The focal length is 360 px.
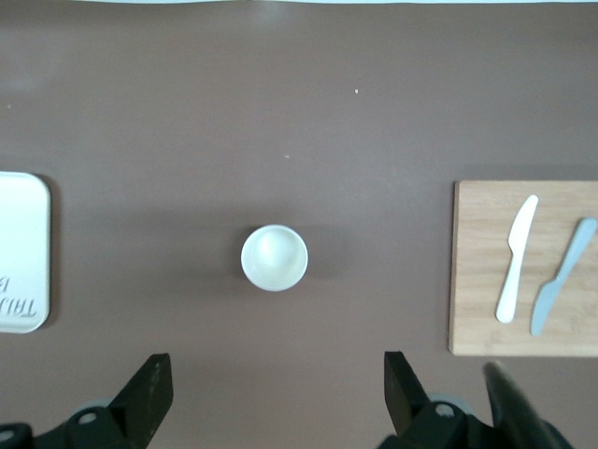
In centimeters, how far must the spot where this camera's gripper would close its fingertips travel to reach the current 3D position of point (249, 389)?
39.4

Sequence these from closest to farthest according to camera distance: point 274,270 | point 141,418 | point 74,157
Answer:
point 141,418, point 274,270, point 74,157

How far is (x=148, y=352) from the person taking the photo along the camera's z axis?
51.0 centimetres

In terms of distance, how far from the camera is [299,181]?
1.607 ft

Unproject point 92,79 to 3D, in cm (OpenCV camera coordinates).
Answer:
(-28.1, -19.6, 48.1)

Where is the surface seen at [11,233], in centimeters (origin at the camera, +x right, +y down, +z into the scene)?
(-40.1, 1.0, 49.6)

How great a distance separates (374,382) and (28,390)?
496 mm

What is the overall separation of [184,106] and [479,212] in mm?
419

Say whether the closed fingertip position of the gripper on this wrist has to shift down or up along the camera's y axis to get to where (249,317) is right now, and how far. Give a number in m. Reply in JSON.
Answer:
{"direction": "down", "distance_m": 0.068}

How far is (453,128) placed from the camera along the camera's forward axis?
0.482 m

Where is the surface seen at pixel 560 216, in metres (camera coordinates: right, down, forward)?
(0.346, -0.013, 0.478)

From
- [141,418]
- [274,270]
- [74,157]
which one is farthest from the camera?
[74,157]

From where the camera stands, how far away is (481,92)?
0.478 m

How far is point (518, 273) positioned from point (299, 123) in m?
0.357

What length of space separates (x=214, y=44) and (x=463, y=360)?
55.2cm

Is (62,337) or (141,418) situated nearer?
(141,418)

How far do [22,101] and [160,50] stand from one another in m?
0.199

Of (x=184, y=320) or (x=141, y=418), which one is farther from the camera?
(x=184, y=320)

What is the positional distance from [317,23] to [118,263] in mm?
422

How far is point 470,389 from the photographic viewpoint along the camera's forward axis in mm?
509

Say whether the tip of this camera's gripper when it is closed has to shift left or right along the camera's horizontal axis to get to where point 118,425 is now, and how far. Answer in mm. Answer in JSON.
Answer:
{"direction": "left", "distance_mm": 44}

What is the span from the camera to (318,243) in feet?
1.628

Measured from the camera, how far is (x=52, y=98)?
0.484 meters

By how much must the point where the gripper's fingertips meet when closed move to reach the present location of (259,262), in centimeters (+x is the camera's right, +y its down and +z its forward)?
(-4.2, -1.4, 29.1)

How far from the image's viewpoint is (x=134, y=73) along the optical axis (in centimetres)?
48.0

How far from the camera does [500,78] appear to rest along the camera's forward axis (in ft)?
1.564
